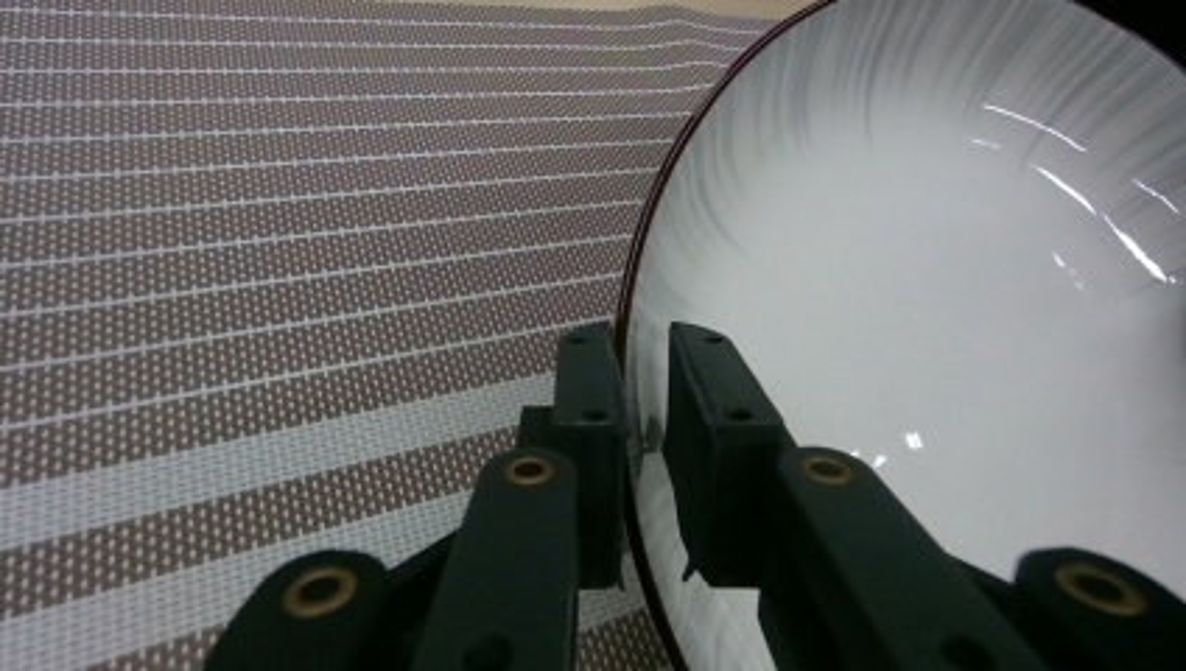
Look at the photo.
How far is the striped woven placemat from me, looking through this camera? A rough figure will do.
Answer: Around 15 cm.
